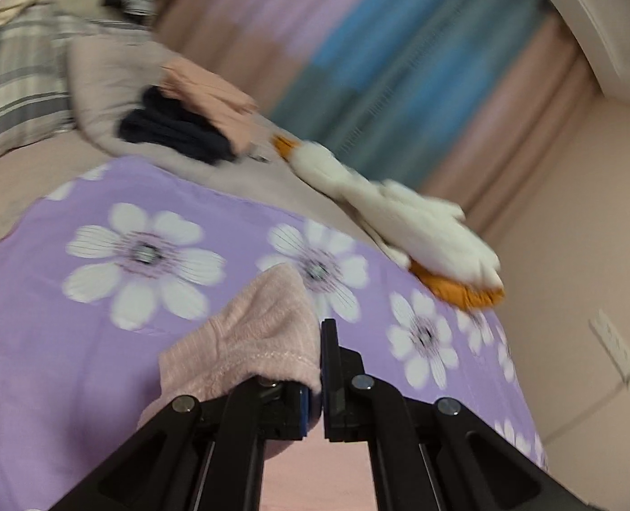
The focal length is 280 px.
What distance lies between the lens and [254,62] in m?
1.012

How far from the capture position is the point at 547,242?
118.4 cm

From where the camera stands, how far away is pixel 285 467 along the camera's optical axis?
238mm

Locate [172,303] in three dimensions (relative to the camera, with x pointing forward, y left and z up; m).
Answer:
(0.330, 0.190, -0.064)

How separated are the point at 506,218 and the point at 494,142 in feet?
1.695

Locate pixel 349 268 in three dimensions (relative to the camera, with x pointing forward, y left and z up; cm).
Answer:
(58.7, -7.3, -2.8)

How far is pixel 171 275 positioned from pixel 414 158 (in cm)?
126.9

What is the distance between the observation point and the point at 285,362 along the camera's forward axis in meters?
0.086

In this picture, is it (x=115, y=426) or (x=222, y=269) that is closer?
(x=115, y=426)

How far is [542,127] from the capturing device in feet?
3.619

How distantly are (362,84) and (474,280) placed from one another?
97.8 cm

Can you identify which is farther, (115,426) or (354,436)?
(115,426)

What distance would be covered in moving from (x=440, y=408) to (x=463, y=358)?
0.697 m

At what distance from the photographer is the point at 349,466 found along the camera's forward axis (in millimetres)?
273

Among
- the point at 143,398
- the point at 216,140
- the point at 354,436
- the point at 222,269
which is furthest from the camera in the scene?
the point at 216,140

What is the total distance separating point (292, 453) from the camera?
25.7cm

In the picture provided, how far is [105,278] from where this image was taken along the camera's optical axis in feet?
0.921

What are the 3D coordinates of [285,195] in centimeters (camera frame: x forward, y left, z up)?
(61.1, 6.6, 13.5)

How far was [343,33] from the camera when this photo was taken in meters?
0.951

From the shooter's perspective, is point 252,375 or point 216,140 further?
point 216,140

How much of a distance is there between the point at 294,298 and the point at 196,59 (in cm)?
135.9

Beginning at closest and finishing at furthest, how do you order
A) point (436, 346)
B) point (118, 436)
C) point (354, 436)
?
point (354, 436), point (118, 436), point (436, 346)

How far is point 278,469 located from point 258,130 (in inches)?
38.15
